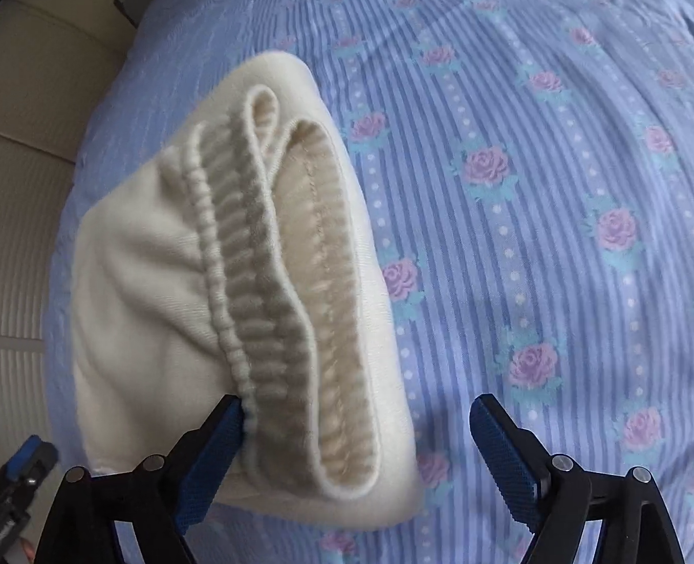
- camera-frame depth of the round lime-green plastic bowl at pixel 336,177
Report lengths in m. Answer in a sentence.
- This photo doesn't show any round lime-green plastic bowl.
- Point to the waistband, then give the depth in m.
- 278,293, 0.101 meters
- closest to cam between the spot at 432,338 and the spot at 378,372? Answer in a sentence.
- Between the spot at 378,372 and the spot at 432,338, the nearer to the camera turns out to be the spot at 378,372.
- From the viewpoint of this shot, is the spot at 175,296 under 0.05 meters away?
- No.
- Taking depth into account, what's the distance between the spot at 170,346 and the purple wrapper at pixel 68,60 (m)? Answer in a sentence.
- This photo doesn't show any purple wrapper.
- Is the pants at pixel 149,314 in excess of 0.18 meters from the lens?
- No.
